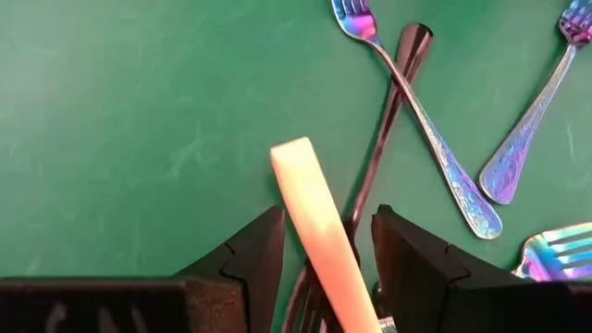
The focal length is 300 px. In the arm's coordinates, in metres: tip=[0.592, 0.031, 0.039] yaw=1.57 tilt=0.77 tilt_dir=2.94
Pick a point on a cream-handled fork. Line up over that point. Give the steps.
Cream-handled fork: at (318, 241)
Where the gripper would land: (315, 228)
Gap right in the image ≈ 0.002 m
Gap up in the image ≈ -0.005 m
Image right, in the arm's axes = (cos(yaw), sin(yaw)) = (cos(1.57), sin(1.57)) = (0.001, 1.000)
Image up, in the arm's axes = (-sin(yaw), cos(yaw)) = (-1.000, 0.001)
Move = gap right · image right + gap up · image up = 0.002 · (0.001, 1.000) + (-0.005) · (-1.000, 0.001) = (0.005, 0.002) m
New position = tip + move = (0.592, 0.031) + (0.005, 0.002) = (0.597, 0.033) m
Length of the move = √(0.005² + 0.002²) = 0.005 m
Lined up already (within 0.02 m)? 0.005 < 0.02, so yes
